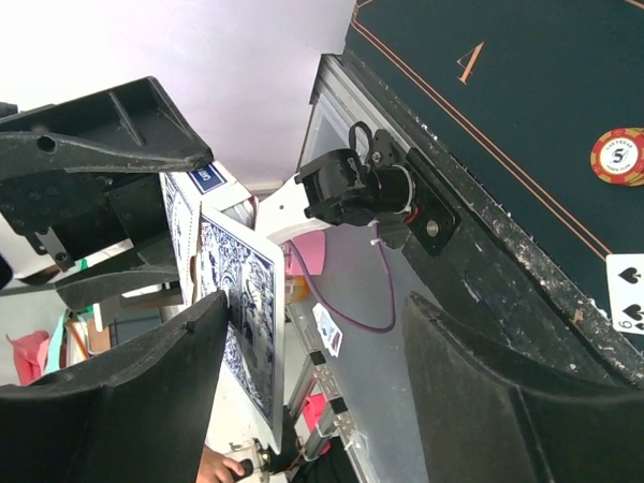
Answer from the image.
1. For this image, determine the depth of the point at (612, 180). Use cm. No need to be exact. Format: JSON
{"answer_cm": 32}
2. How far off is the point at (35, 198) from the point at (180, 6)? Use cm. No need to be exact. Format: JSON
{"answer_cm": 47}
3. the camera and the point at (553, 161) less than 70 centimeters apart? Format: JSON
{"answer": true}
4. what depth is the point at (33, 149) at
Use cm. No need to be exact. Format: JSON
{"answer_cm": 20}
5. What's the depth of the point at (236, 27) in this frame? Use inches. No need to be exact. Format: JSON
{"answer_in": 25}
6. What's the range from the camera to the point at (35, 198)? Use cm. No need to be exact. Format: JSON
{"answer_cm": 23}
